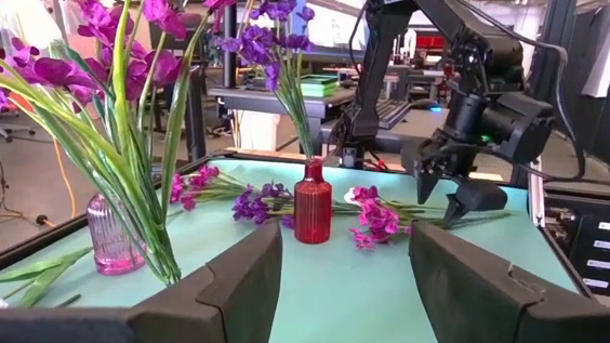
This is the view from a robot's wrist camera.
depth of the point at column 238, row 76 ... 133.6 centimetres
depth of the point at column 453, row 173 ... 49.0 centimetres
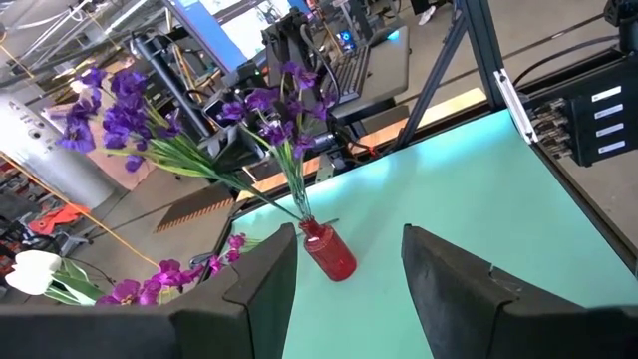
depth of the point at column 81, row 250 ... 435.8 centimetres
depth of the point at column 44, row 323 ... 3.4 centimetres
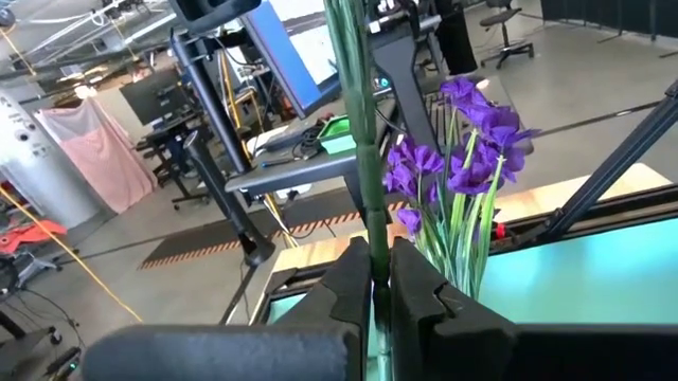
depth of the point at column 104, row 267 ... 350.2 centimetres
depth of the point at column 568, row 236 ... 51.1 centimetres
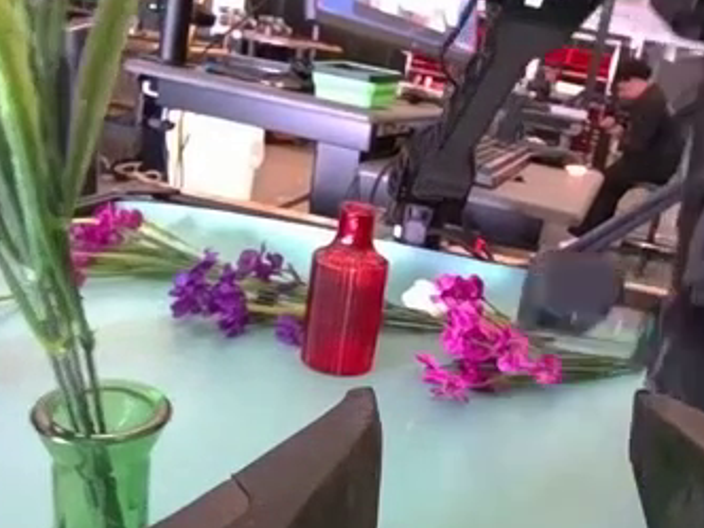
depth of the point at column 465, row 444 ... 45.4 centimetres
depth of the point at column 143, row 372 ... 49.7 centimetres
